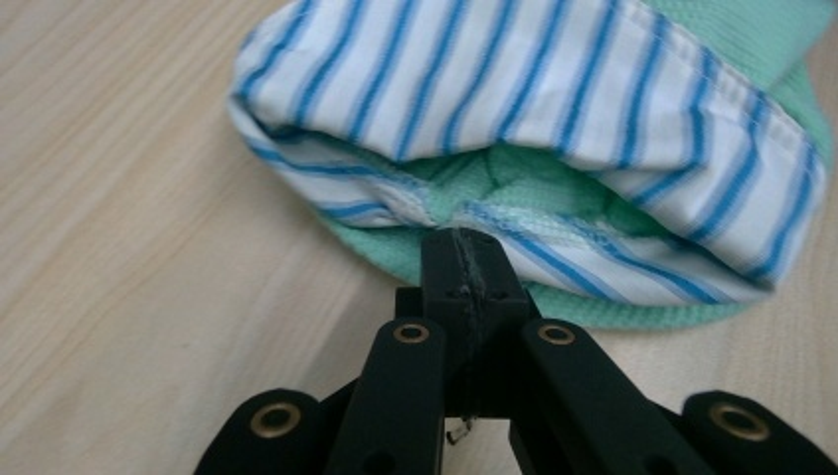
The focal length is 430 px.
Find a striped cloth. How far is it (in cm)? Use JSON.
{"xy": [386, 88], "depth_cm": 11.6}
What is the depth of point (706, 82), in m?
0.104
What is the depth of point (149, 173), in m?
0.134
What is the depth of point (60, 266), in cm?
12.2
